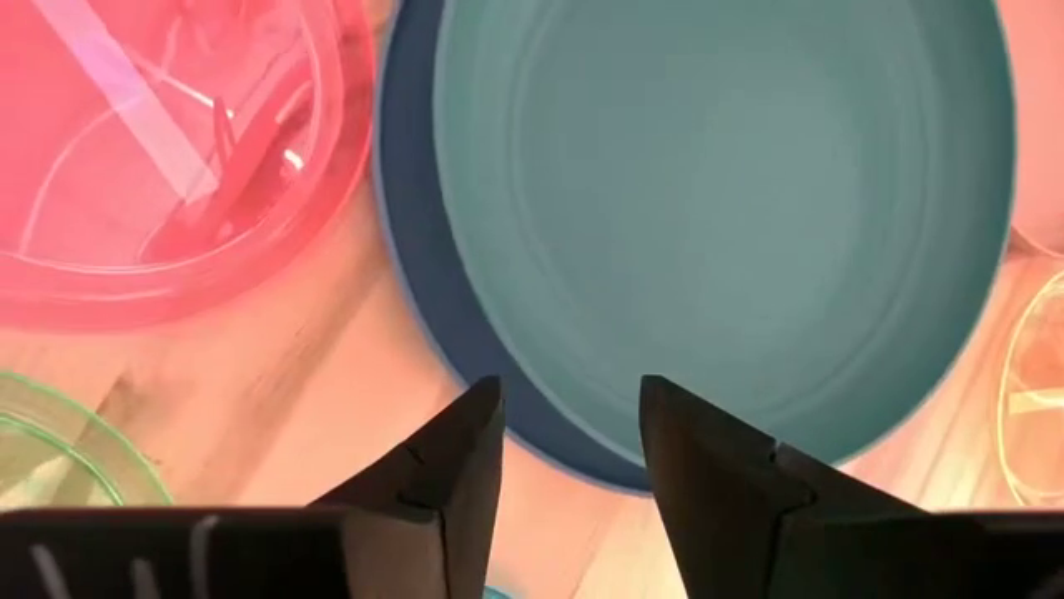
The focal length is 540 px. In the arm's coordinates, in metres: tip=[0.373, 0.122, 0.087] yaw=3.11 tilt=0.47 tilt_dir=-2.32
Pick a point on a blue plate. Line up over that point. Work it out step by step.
Blue plate: pixel (441, 297)
Spot straight below the gripper: (519, 368)
Offset right in the image ≈ -0.016 m
Offset up in the image ≈ 0.020 m
Image right, in the arm's axes = (cos(yaw), sin(yaw)) = (cos(3.11), sin(3.11)) = (-1.000, 0.032)
Image up, in the arm's axes = (-sin(yaw), cos(yaw)) = (-0.032, -1.000)
Move = offset right · image right + offset up · image up = -0.016 · (-1.000, 0.032) + 0.020 · (-0.032, -1.000) = (0.015, -0.021) m
New position = tip + move = (0.373, 0.122) + (0.015, -0.021) = (0.388, 0.101) m
Distance to move = √(0.015² + (-0.021)²) = 0.026 m
Lined up to begin with (within 0.02 m)? 0.026 ≥ 0.02, so no
